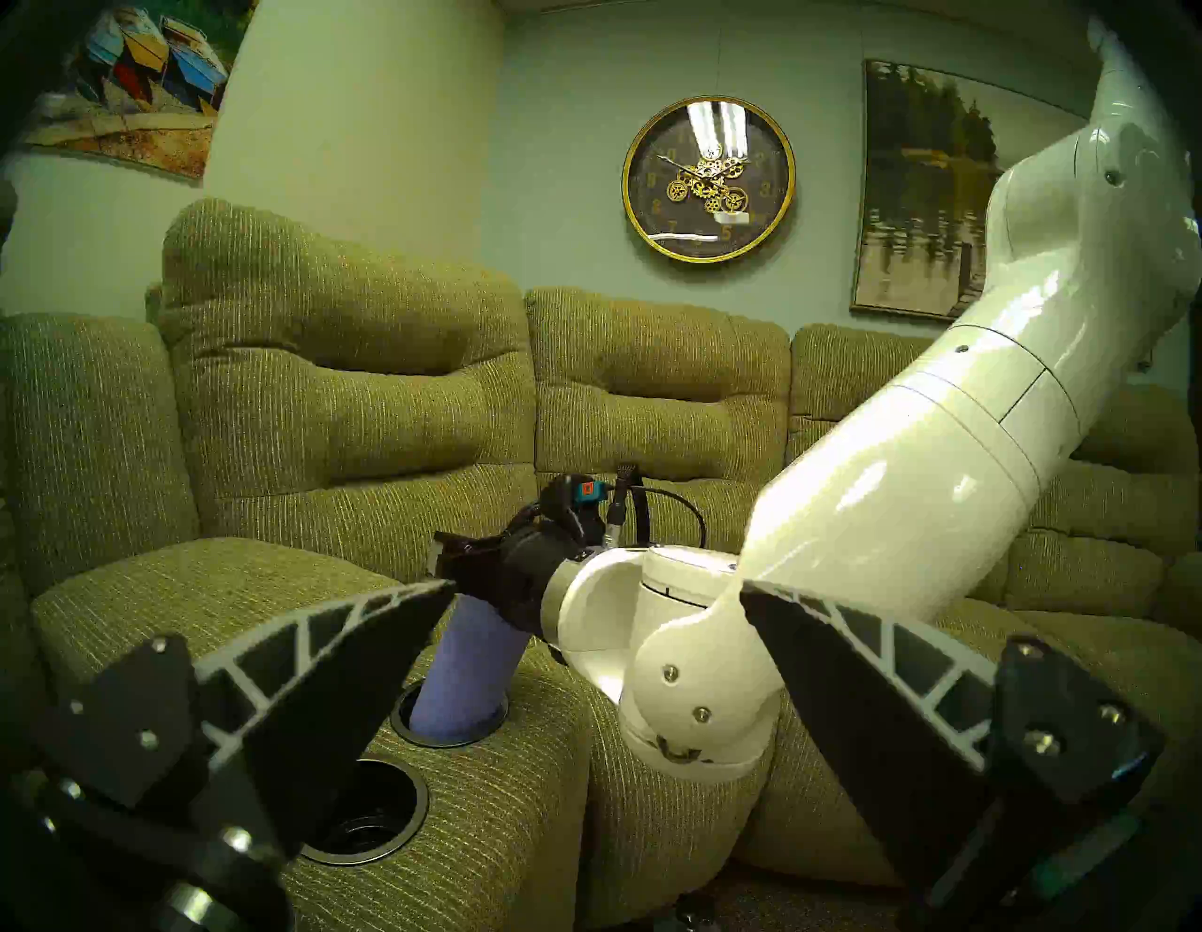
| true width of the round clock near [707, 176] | 0.59 m |
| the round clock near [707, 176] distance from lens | 1.49 m |
